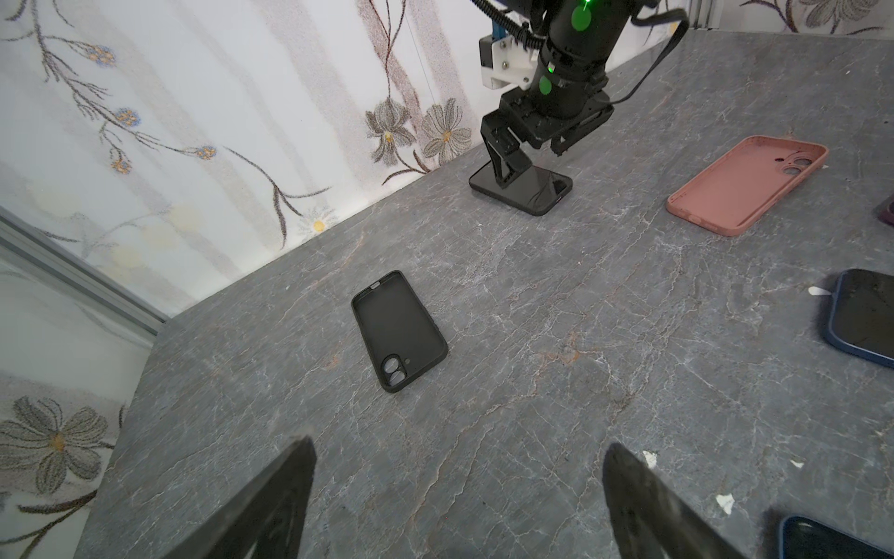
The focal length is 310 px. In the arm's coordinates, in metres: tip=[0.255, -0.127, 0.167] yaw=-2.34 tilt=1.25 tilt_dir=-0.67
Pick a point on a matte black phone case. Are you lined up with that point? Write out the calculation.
Matte black phone case: at (399, 329)
Going straight down, the gripper lands at: (526, 534)
Offset right in the image ~ -0.111 m
Offset up in the image ~ 0.176 m
Image right, in the arm's axes = (cos(yaw), sin(yaw)) = (cos(-2.34), sin(-2.34)) = (-0.696, -0.718)
Image up, in the arm's axes = (-sin(yaw), cos(yaw)) = (0.718, -0.696)
Move = offset right * image right + offset up * image up = -0.111 * (-0.696, -0.718) + 0.176 * (0.718, -0.696) = (0.204, -0.043) m
Goal = tip + move = (0.255, -0.127) + (0.204, -0.043) = (0.459, -0.170) m
Length of the move = sqrt(0.204**2 + (-0.043)**2) = 0.208 m
Lined up (within 0.02 m)? 0.208 >= 0.02, so no
